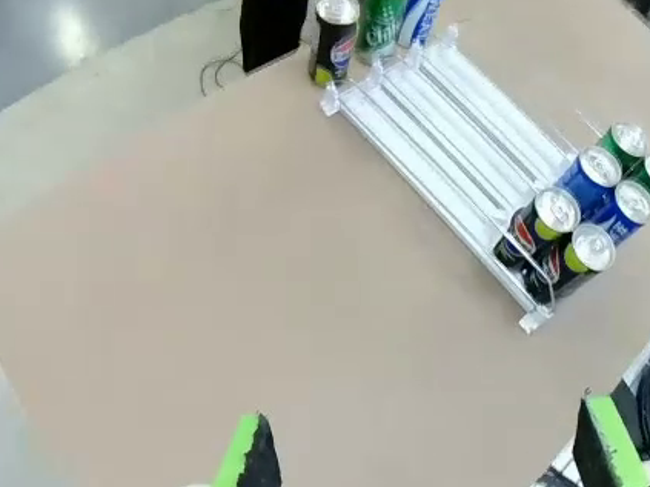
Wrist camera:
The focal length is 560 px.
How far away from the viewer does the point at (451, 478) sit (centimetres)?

Depth: 52.2 cm.

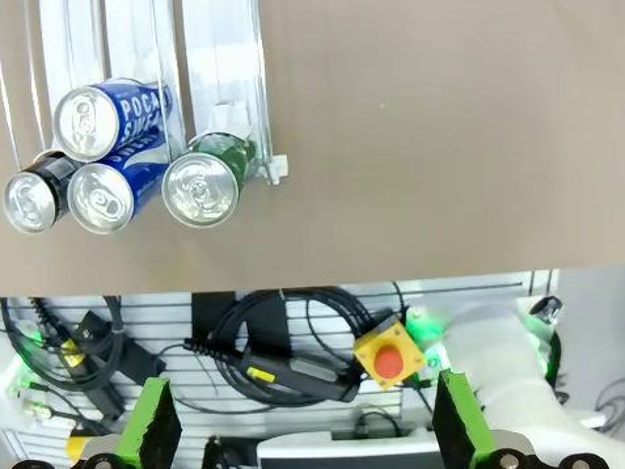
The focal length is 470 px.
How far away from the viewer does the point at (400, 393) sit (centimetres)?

Depth: 72.6 cm.

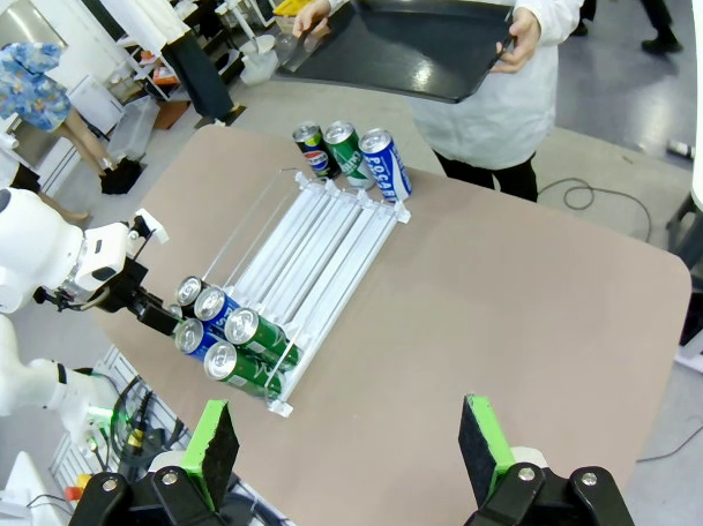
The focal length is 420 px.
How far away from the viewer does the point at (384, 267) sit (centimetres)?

Depth: 66.2 cm.

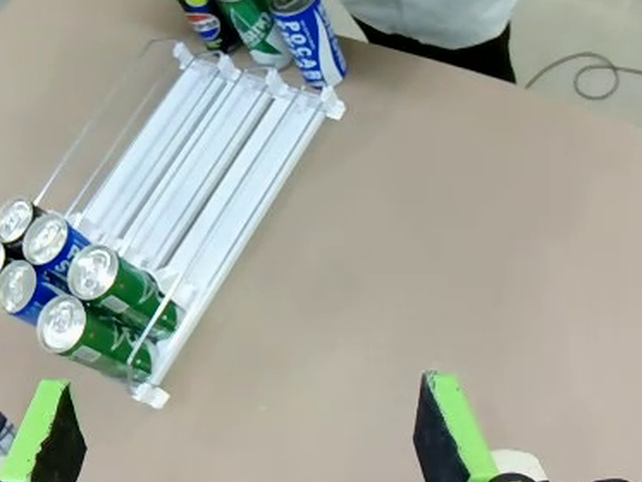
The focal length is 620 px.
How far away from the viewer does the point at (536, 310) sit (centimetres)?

Depth: 54.5 cm.

